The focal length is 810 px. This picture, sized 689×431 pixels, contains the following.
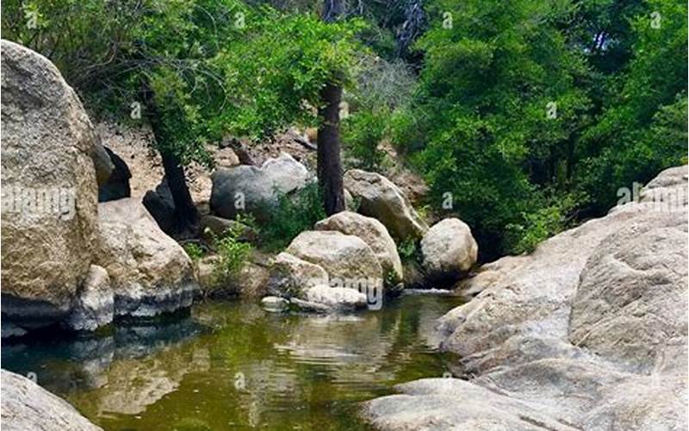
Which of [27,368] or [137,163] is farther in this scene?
[137,163]

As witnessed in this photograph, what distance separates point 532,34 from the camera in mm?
22094

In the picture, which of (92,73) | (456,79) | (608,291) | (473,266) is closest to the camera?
(608,291)

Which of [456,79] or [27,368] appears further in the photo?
[456,79]

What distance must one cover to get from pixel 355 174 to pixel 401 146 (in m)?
6.31

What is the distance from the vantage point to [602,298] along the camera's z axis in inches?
332

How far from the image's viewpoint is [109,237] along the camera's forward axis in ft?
38.3

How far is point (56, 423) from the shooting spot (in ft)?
16.5

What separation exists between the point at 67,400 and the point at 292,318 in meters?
5.23

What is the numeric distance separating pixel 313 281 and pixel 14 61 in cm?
599

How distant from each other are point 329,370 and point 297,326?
285 cm

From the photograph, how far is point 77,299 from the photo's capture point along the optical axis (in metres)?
10.6

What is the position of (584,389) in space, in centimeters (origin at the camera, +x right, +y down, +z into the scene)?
(210, 152, 709)

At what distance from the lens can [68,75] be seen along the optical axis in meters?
14.0

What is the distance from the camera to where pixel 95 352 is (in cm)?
990

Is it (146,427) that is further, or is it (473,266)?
(473,266)

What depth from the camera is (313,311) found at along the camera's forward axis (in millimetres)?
13086

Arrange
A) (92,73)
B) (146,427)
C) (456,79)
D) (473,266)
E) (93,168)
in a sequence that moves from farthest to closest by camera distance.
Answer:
(456,79) > (473,266) > (92,73) > (93,168) > (146,427)

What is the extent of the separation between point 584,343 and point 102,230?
22.8ft

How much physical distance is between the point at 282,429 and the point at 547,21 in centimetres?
1845

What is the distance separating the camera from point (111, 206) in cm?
1256

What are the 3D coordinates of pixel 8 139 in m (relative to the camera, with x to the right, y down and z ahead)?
(-4.13, -0.94, 9.93)

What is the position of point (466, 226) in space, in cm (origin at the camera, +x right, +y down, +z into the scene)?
(269, 24, 1781)
